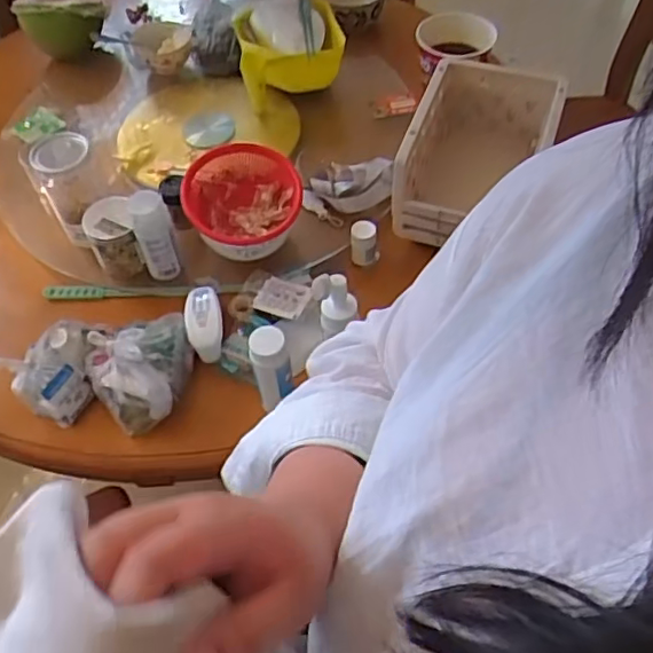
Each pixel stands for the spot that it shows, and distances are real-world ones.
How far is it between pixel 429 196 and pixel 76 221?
1.813 ft

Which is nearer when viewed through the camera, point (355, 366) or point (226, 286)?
point (355, 366)

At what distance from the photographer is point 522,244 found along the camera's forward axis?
320 mm

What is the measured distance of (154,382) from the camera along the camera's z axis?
85.1 centimetres

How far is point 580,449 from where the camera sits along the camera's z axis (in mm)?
272

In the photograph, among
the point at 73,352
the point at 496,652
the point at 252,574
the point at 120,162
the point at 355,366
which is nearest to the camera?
the point at 496,652

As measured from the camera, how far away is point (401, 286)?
3.429 ft

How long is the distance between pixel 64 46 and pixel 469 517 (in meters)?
1.402

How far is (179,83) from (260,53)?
0.268 meters

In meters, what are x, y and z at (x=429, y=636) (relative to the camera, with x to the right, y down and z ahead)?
(0.043, 0.131, 0.283)

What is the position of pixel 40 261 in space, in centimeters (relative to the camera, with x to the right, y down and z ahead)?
(-45.3, -10.3, 105.8)

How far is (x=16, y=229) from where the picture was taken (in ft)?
3.582

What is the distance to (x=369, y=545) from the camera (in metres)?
0.328

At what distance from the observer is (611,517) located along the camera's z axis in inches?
9.99

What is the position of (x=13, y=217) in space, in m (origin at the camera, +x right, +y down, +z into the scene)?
(-0.519, -0.181, 1.105)

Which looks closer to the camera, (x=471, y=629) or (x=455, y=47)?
(x=471, y=629)

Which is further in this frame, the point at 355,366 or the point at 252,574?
the point at 355,366

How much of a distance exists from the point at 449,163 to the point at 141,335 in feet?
1.768

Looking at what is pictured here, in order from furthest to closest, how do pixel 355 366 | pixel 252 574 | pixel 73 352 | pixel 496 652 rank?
pixel 73 352 → pixel 355 366 → pixel 252 574 → pixel 496 652

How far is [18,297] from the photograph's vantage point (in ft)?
3.367

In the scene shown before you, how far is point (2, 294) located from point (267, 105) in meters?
0.553

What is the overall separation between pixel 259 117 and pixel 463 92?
0.396 m

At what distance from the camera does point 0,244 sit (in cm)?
108.2
